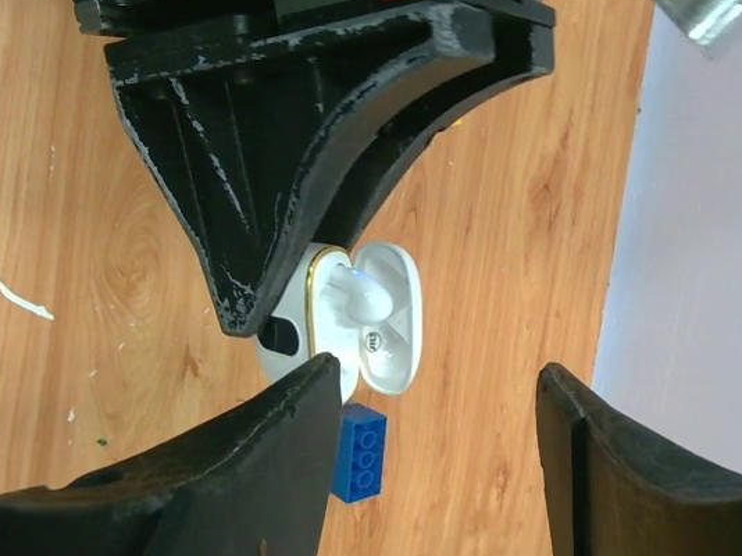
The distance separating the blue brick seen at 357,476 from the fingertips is 33 cm.
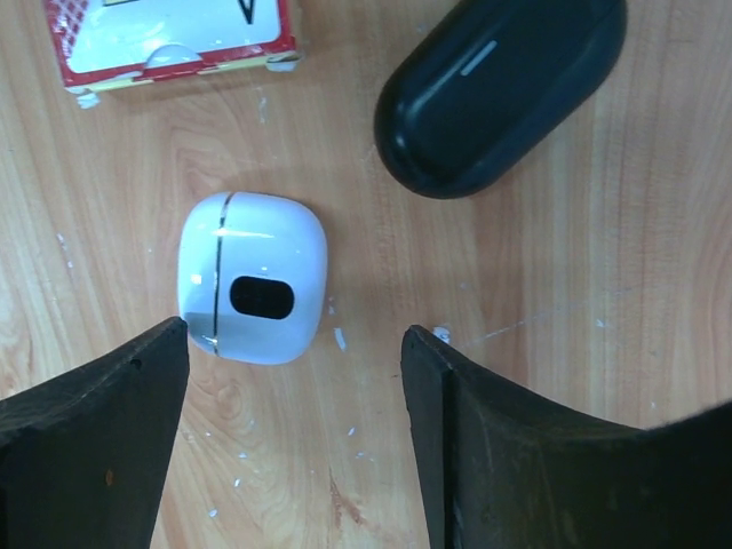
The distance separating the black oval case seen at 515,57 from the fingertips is 9 cm.
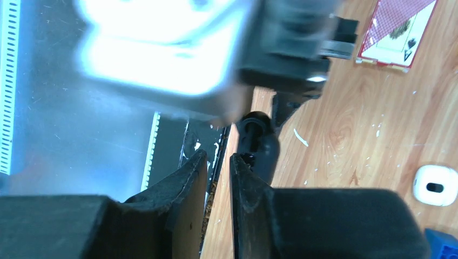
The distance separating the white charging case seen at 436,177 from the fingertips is 32 cm.
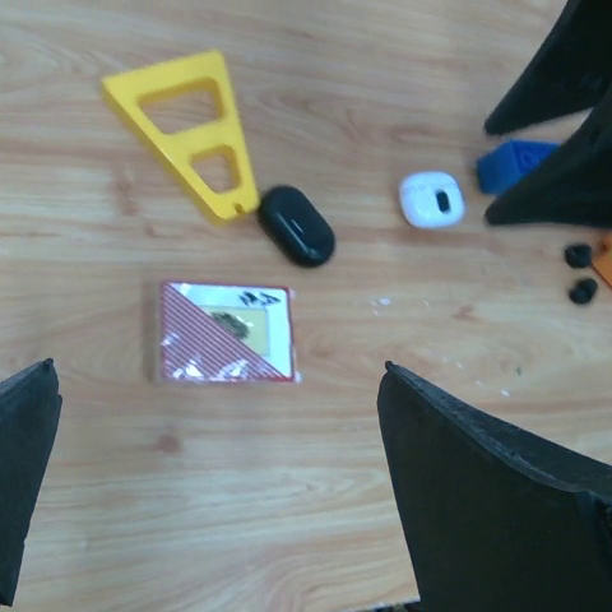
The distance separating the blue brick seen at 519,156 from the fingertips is 41 cm.
